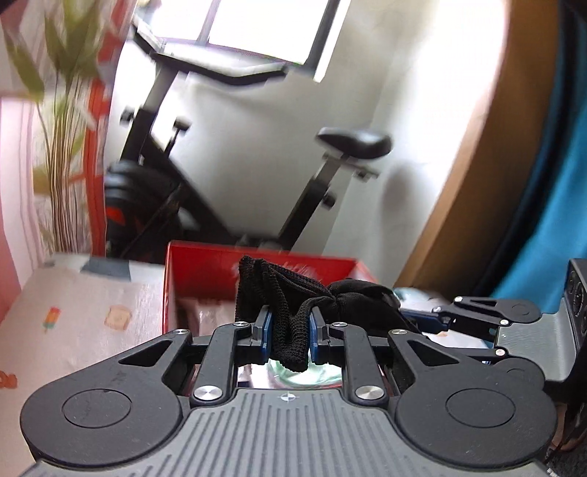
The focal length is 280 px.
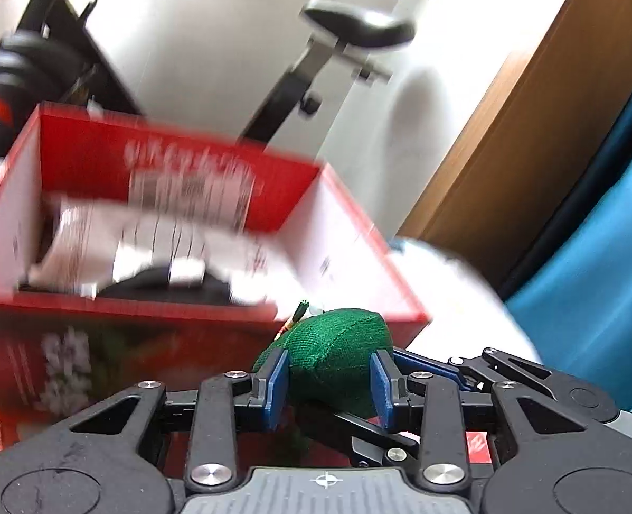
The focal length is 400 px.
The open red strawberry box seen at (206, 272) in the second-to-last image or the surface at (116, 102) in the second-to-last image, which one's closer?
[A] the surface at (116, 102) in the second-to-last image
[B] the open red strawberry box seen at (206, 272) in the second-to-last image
[B]
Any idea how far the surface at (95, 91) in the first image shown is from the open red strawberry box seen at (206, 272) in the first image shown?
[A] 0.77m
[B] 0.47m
[B]
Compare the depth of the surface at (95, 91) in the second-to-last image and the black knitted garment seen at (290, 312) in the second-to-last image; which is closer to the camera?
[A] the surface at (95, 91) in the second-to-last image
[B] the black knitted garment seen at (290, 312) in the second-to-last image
[B]
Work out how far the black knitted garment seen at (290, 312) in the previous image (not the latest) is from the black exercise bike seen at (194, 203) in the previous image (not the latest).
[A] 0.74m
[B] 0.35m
[A]
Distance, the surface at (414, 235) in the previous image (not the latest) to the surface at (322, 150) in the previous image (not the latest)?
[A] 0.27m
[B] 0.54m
[B]
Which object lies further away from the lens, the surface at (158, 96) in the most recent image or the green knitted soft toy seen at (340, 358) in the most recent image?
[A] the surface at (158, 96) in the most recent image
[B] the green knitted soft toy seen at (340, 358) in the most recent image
[A]
